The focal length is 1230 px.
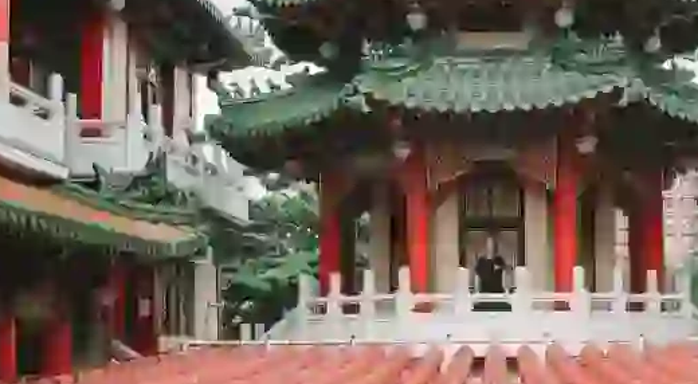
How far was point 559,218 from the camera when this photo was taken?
17.5 metres

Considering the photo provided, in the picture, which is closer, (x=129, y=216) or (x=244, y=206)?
(x=129, y=216)

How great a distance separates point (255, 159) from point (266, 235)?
2446 mm

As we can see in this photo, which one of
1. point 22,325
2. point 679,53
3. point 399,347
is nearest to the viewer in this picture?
point 22,325

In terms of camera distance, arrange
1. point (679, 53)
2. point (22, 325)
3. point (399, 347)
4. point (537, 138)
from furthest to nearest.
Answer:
point (679, 53) > point (537, 138) > point (399, 347) > point (22, 325)

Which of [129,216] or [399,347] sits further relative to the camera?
[399,347]

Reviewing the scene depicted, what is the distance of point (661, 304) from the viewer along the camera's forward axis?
55.7ft

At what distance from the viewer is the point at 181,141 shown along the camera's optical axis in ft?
66.4

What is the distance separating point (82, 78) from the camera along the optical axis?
56.2ft

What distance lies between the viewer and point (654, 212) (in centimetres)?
1909

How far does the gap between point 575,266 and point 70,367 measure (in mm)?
7784

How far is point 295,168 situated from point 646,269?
5.82 meters

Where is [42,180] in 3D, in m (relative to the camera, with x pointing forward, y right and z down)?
(12.83, -3.05, -0.10)

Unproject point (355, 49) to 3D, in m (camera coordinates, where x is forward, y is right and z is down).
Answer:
(20.35, 0.12, -2.31)

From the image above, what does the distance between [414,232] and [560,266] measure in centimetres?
218

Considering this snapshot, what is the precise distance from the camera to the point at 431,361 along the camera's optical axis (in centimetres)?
1290

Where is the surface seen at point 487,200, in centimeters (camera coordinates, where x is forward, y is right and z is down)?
(2031, 230, 14)

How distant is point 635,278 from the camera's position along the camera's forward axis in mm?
19603

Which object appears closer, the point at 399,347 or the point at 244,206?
the point at 399,347

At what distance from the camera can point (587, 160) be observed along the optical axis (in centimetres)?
1789

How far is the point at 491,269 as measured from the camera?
895 inches

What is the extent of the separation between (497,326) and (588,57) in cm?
496

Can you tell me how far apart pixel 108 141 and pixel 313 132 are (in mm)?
3442
